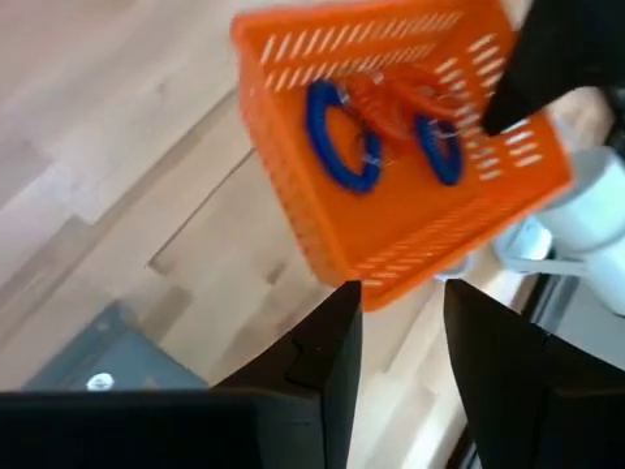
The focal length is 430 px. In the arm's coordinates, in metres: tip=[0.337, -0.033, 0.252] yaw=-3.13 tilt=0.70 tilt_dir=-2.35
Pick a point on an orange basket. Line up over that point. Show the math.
Orange basket: pixel (384, 236)
Where the gripper would land: (214, 287)
Gap right in the image ≈ 0.060 m
Gap up in the image ≈ 0.030 m
Image right, in the arm's axes = (cos(yaw), sin(yaw)) = (cos(-3.13), sin(-3.13)) = (-1.000, -0.012)
Image up, in the arm's axes = (-sin(yaw), cos(yaw)) = (0.012, -1.000)
Move = gap right * image right + gap up * image up = 0.060 * (-1.000, -0.012) + 0.030 * (0.012, -1.000) = (-0.060, -0.031) m
New position = tip + move = (0.337, -0.033) + (-0.060, -0.031) = (0.277, -0.064) m
Distance to move = sqrt((-0.060)^2 + (-0.031)^2) = 0.068 m
Lined up before the move (within 0.02 m)? 0.068 >= 0.02, so no
